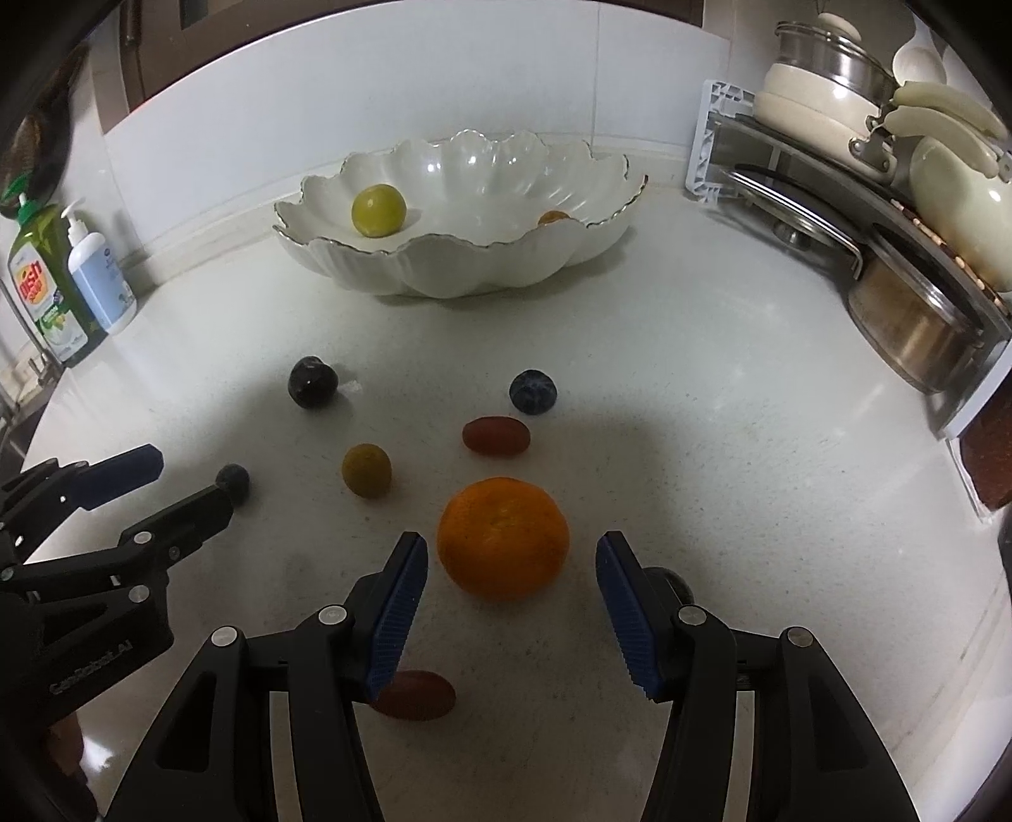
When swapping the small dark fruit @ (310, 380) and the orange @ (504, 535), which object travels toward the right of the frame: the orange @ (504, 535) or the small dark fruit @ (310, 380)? the small dark fruit
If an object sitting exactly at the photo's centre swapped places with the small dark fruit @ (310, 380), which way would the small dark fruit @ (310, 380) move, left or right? right
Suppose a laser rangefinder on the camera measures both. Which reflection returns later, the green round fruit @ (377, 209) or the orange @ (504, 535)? the green round fruit
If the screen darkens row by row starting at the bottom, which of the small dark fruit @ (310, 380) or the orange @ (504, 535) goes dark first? the orange
